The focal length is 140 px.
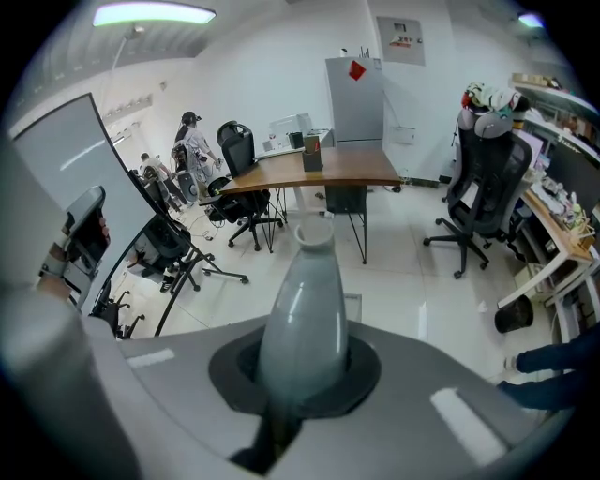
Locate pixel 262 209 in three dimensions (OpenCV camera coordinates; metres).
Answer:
(-0.357, -0.293, 1.280)

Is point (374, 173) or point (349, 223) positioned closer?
point (374, 173)

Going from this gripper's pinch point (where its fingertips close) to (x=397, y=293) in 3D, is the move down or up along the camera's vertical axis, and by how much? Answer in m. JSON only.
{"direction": "down", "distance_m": 0.329}

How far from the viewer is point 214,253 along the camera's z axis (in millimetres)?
1538

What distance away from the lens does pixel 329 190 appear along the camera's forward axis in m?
1.441

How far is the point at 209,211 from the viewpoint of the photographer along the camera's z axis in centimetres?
123.1

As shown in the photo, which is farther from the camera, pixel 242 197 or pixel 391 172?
pixel 242 197

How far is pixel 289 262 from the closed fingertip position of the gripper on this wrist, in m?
1.157

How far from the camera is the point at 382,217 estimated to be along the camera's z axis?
1392 millimetres

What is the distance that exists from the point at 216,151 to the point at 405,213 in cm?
337.0

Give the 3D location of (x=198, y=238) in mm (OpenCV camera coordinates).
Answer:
(-1530, -34, 1836)

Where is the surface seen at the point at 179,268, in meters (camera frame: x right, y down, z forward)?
(-1.276, 0.292, 1.203)

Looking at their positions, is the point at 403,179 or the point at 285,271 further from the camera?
the point at 403,179

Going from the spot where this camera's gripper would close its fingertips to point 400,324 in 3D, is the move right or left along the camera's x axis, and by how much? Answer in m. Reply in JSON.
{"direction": "right", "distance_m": 0.658}

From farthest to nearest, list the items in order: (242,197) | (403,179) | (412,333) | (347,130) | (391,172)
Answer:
(403,179) → (347,130) → (242,197) → (412,333) → (391,172)

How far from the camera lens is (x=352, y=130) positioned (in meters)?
1.209

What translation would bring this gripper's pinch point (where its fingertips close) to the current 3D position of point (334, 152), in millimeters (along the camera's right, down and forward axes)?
(235, -664, 762)

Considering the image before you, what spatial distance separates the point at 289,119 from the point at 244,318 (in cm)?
179.7

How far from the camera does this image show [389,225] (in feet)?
4.288

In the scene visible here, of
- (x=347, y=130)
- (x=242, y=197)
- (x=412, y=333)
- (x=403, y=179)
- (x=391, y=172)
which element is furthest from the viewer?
(x=403, y=179)

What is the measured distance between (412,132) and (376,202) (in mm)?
1053

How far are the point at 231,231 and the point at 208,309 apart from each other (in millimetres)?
1034

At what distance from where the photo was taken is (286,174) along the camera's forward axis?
72.4 centimetres

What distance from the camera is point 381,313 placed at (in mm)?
816

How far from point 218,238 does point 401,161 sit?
2685 mm

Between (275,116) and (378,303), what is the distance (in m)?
2.603

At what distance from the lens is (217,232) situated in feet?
5.987
